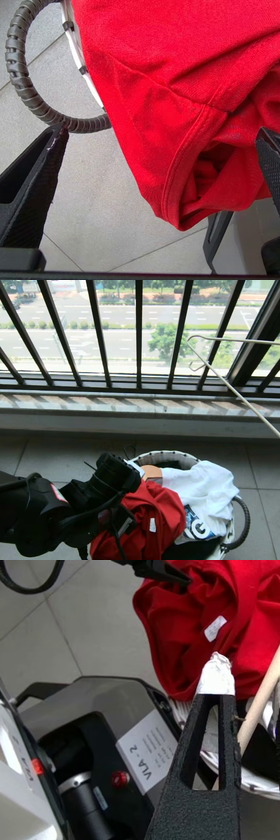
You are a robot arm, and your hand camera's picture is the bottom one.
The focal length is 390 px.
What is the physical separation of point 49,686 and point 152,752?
31.9 centimetres

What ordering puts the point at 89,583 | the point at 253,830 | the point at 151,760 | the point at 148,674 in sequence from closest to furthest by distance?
the point at 151,760 → the point at 253,830 → the point at 148,674 → the point at 89,583

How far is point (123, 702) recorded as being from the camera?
28.13 inches

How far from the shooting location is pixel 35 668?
1266 millimetres

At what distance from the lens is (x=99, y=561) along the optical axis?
3.944ft

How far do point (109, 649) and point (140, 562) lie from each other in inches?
27.91

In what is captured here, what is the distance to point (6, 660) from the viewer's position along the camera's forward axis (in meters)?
1.35

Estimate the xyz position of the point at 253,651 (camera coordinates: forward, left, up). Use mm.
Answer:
(429, -125, 55)

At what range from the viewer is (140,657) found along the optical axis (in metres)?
1.05

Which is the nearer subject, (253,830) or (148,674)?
(253,830)

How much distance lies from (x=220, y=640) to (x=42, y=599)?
98.5 centimetres

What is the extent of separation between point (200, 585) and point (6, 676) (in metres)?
1.00

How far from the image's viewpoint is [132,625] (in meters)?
1.09

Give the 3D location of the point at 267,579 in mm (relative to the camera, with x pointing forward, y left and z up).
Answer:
(435, -145, 139)

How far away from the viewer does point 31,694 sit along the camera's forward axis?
896mm

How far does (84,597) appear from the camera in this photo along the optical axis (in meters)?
1.21

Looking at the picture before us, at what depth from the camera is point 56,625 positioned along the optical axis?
125.0 cm

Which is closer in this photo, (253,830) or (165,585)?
(165,585)

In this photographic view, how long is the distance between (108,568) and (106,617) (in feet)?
0.51

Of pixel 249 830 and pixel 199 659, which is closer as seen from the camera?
pixel 199 659

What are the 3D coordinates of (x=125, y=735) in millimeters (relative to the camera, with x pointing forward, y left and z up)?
(704, 23, -59)

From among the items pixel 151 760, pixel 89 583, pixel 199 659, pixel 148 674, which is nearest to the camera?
pixel 199 659

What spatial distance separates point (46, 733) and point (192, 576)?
463 mm
